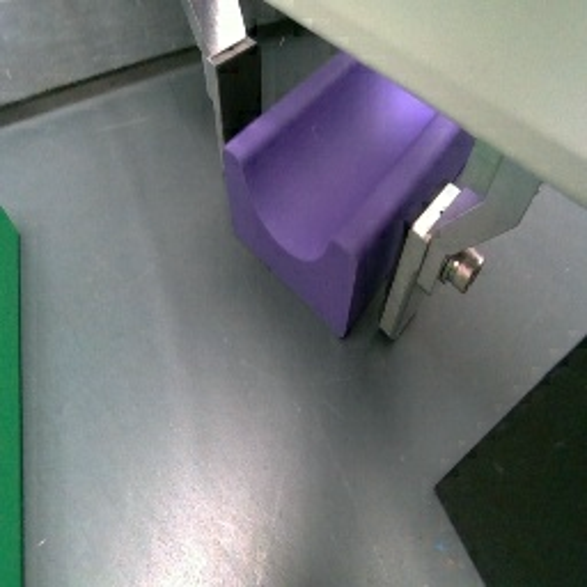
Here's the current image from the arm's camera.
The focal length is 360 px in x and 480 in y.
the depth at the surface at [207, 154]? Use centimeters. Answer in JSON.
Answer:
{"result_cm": 18}
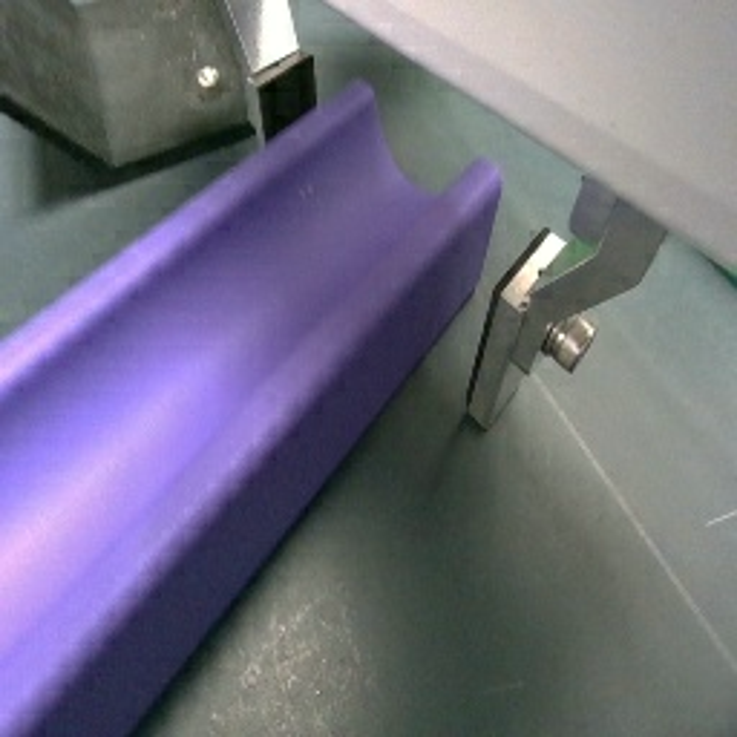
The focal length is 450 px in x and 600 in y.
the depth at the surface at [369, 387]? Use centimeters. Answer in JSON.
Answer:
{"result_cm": 11}
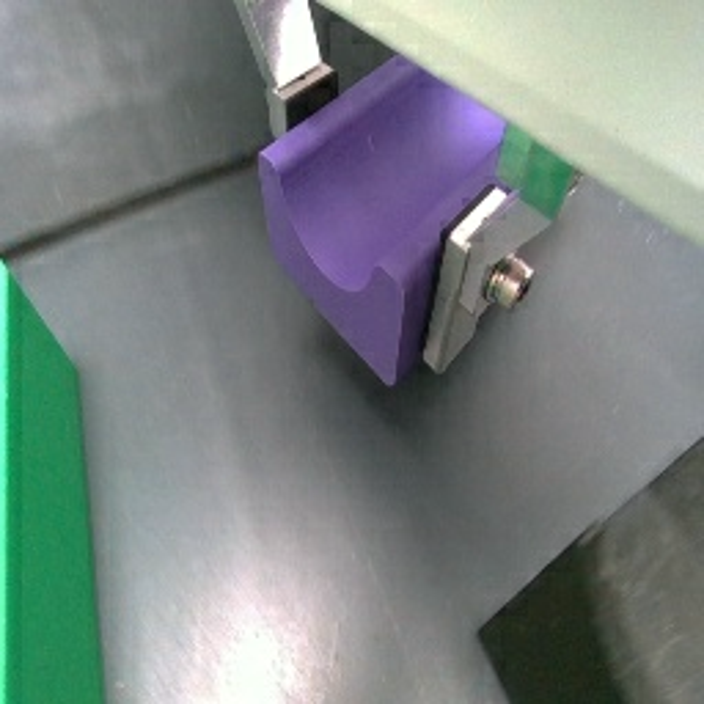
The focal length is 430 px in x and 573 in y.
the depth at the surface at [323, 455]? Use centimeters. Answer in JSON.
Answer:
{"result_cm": 17}
